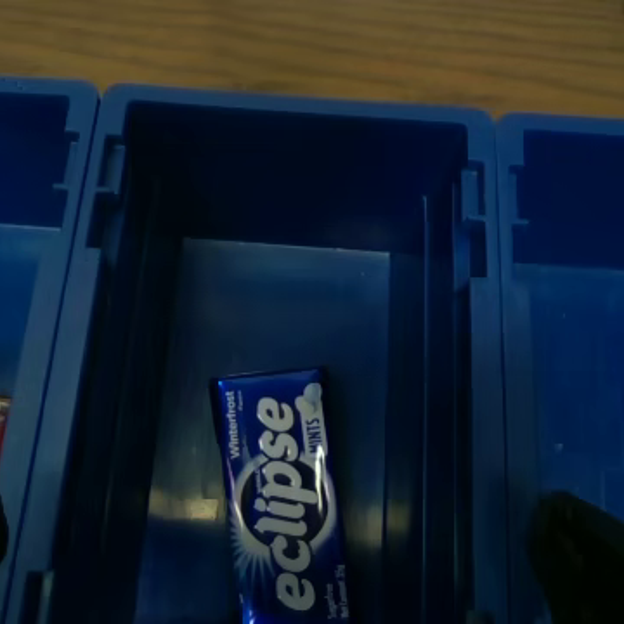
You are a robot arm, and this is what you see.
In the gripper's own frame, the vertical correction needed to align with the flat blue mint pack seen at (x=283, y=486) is 0.05 meters down.
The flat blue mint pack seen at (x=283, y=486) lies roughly 0.07 meters from the fingertips.
